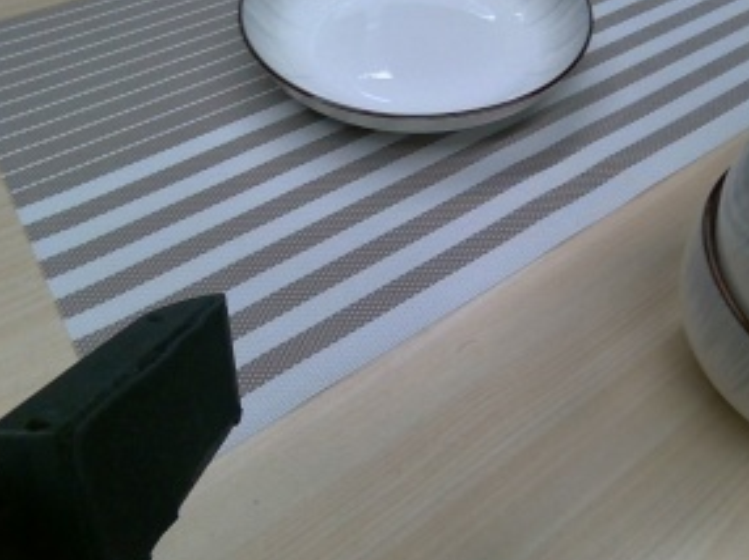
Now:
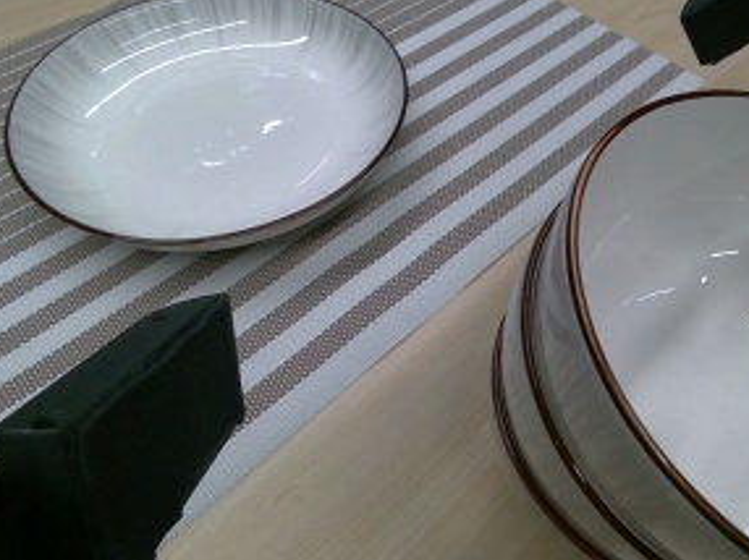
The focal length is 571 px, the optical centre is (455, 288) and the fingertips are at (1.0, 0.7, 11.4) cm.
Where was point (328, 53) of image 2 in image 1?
out of view
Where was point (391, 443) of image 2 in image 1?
[563, 318]
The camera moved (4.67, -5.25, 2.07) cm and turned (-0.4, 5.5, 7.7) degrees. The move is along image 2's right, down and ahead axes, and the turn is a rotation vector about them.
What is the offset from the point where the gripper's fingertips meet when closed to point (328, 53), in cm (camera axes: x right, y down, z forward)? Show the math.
In image 1: out of view, so can't triangulate
Depth by eye ≈ 31.9 cm
Right of the camera = (x − centre x) × depth / focal length = (328 − 455) × 31.9 / 571 = -7.1 cm
Down from the camera = (y − centre y) × depth / focal length = (53 − 288) × 31.9 / 571 = -13.1 cm
Offset = (right, down, depth) − fingertips = (-7.1, -13.1, 31.9) − (1.0, 0.7, 11.4) = (-8.1, -13.8, 20.5) cm
Is that point where the fingertips would close? no
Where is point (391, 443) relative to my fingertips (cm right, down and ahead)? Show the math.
In image 1: (563, 318)
Lens distortion: small
With the camera's turn undone = (563, 318) rotated by (0.4, -5.5, -7.7) degrees = (510, 303)
Shift in y = 303 − 443 = -140 px
Pixels from centre = 303 − 288 = 15 px
Depth = (focal length × move down − pixels from centre × move ahead) / shift = (571 × (-5.25) − 15 × 2.07) / (-140) = (-2997.75 − 31.05) / (-140) = -3028.8 / (-140) = 21.6 cm
Right of the camera = (x − centre x) × depth / focal length = (391 − 455) × 21.6 / 571 = -2.4 cm
Down from the camera = (y − centre y) × depth / focal length = (443 − 288) × 21.6 / 571 = 5.9 cm
Offset = (right, down, depth) − fingertips = (-2.4, 5.9, 21.6) − (1.0, 0.7, 11.4) = (-3.4, 5.2, 10.2) cm
Is that point where the fingertips would close? no
